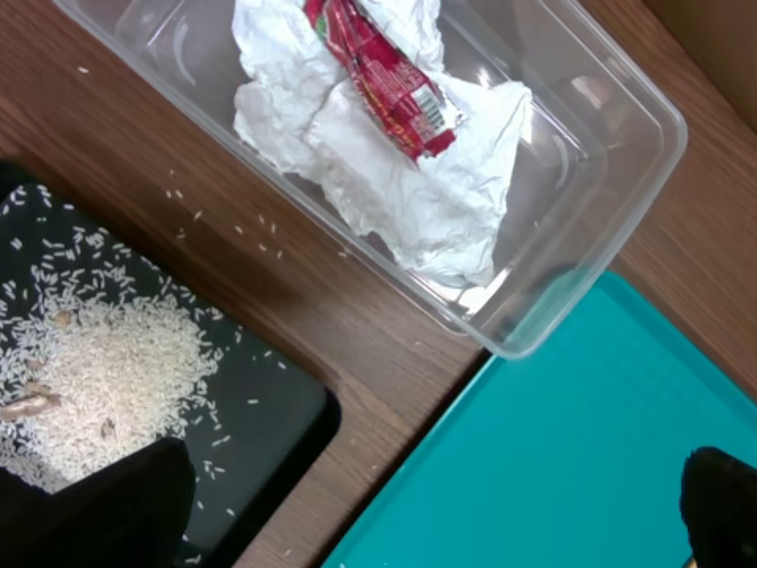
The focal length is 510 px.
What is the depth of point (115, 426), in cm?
34.8
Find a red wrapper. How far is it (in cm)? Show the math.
Position in the image: (404, 100)
Opposite edges: (358, 92), (402, 52)
Apparent span = √((402 - 358)² + (92 - 52)²) = 59 px
Real span ≈ 4.0 cm
Depth = focal length × real span / apparent span = 510 × 4.0 / 59 = 34.6 cm
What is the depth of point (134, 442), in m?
0.35
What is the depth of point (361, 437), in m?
0.39
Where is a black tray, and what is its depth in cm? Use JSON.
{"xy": [283, 428], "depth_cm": 37.4}
